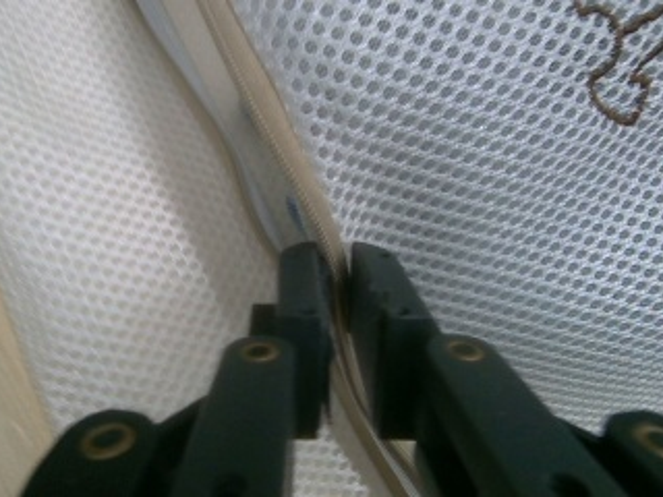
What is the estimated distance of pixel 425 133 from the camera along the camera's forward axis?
12.2 cm

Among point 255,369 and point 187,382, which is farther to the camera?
point 187,382

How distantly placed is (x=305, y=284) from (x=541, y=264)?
0.277 ft

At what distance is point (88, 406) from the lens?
0.114 metres

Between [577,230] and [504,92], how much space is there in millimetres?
46

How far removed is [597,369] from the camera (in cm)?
15.0

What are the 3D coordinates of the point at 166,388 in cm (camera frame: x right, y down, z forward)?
(-4.4, 3.7, 11.6)

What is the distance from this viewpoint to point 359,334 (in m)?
0.091

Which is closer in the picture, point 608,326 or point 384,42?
point 384,42

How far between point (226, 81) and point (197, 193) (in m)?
0.031

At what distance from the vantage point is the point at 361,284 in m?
0.092

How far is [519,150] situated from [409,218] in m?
0.035

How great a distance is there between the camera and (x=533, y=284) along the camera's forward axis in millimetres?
139

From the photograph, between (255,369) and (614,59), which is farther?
(614,59)

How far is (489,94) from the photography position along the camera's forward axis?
4.79 inches

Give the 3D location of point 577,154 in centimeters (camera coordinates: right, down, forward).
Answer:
(6.8, -2.6, 13.2)

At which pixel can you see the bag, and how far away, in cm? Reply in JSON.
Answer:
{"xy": [525, 208], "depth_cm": 13.5}

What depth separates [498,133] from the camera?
125mm
